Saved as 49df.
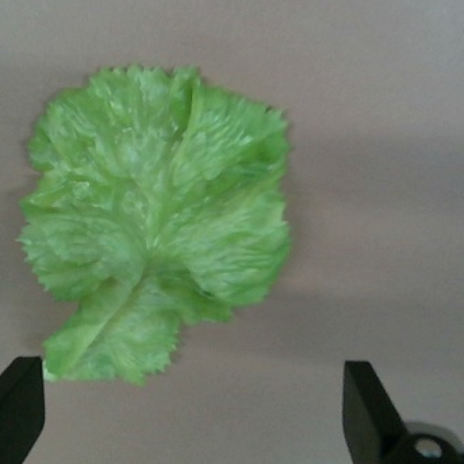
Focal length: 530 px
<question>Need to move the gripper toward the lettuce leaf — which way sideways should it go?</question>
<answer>left</answer>
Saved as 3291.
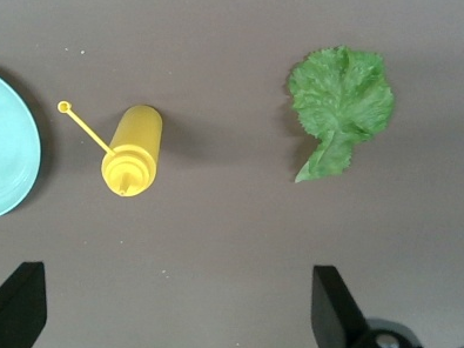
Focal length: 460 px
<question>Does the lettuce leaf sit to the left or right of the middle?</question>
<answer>right</answer>
